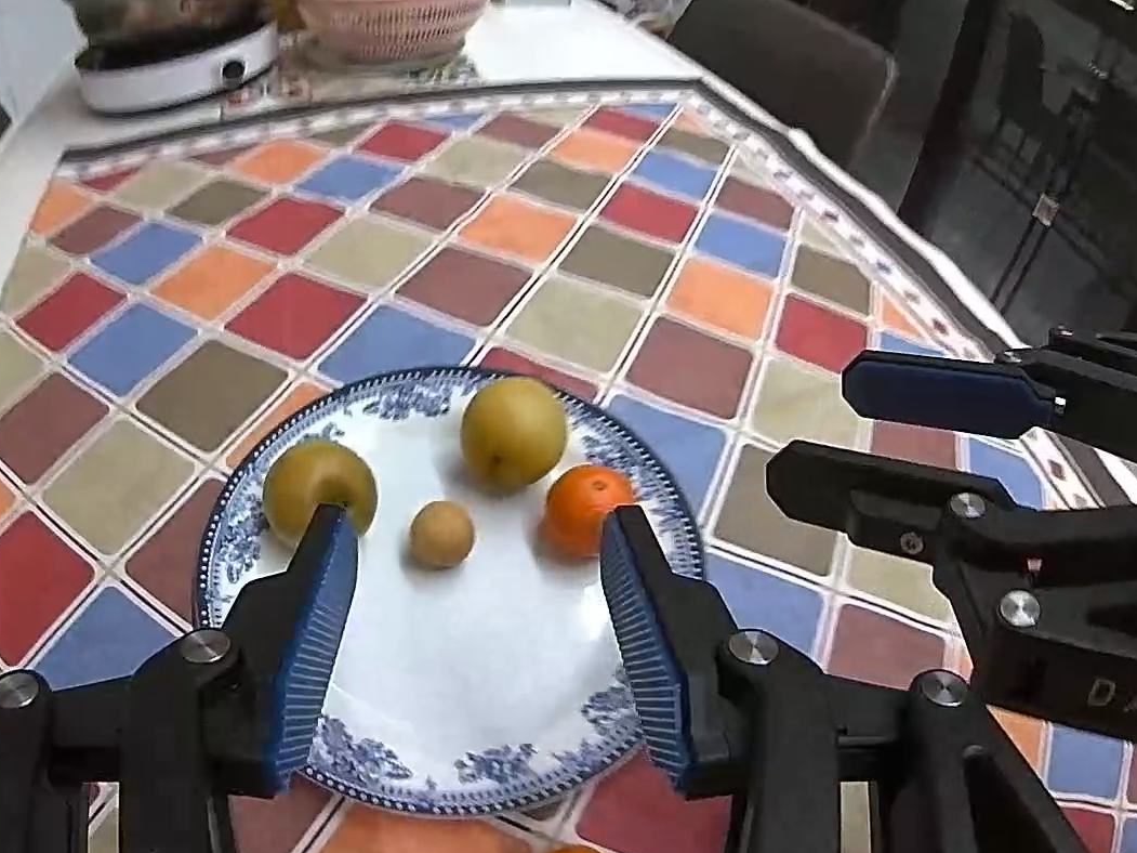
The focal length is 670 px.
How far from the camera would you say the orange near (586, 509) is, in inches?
Maybe 10.6in.
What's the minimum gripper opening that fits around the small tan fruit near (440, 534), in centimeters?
I'd put it at 2.8cm.
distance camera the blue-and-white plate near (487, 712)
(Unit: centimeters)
Its depth is about 23.2cm.
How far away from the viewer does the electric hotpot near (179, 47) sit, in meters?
Roughly 0.612m.
